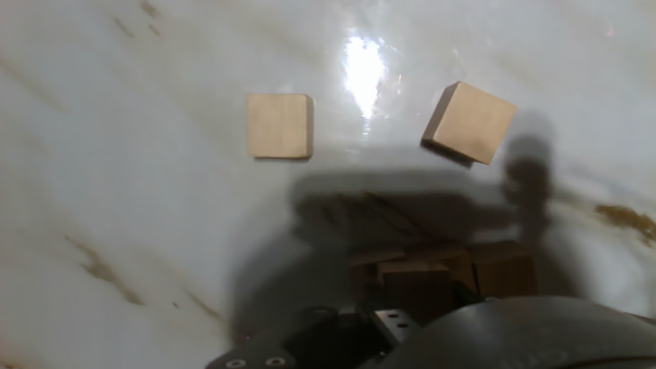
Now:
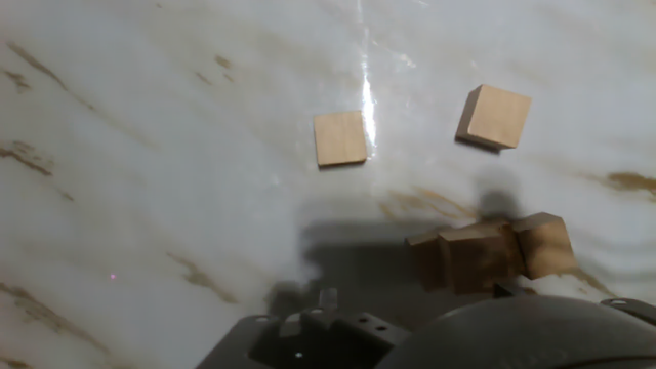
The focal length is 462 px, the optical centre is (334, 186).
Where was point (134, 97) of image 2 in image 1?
[39, 45]
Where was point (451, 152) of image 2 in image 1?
[415, 158]
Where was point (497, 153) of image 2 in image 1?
[468, 166]
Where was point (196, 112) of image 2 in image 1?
[111, 71]
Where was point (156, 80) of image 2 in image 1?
[66, 26]
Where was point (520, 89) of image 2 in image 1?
[506, 91]
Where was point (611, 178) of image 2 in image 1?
[597, 210]
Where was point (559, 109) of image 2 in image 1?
[549, 121]
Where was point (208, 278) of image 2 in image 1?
[111, 271]
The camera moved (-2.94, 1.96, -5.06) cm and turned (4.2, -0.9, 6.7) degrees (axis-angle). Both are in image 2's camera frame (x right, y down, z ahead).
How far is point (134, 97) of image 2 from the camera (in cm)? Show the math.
In image 1: (39, 45)
Lens distortion: small
Without the rotation = (39, 45) rotated by (-4.2, 0.9, -6.7) degrees = (42, 116)
Parallax in x = 42 - 134 = -92 px
Pixels from centre = 42 - 334 = -292 px
Depth = (focal length × move right - pixels from centre × move ahead) / parallax = (462 × (-2.94) - (-292) × (-5.06)) / (-92) = (-1358.28 - 1477.52) / (-92) = -2835.8 / (-92) = 30.8 cm
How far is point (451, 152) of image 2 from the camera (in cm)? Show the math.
In image 1: (415, 158)
Lens distortion: small
Without the rotation = (415, 158) rotated by (-4.2, 0.9, -6.7) degrees = (420, 182)
Parallax in x = 420 - 451 = -31 px
Pixels from centre = 420 - 334 = 86 px
Depth = (focal length × move right - pixels from centre × move ahead) / parallax = (462 × (-2.94) - 86 × (-5.06)) / (-31) = (-1358.28 - (-435.16)) / (-31) = -923.12 / (-31) = 29.8 cm
